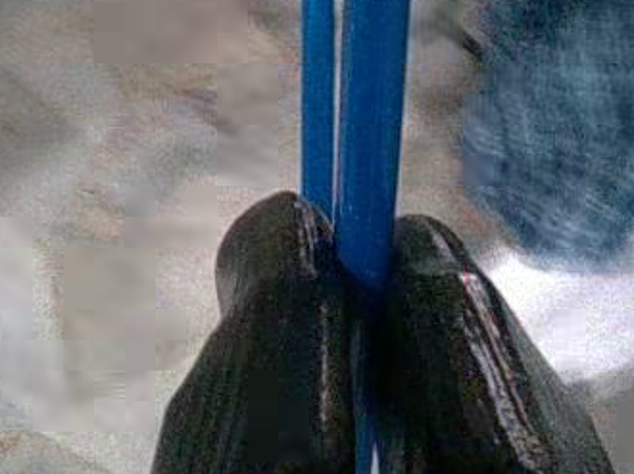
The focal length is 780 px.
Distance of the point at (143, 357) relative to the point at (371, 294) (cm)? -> Roughly 75.2 cm in a straight line.
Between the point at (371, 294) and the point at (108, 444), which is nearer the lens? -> The point at (371, 294) is in front.
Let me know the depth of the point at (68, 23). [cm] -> Approximately 89.9 cm.
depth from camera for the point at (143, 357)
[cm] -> Somewhere near 80.1 cm.
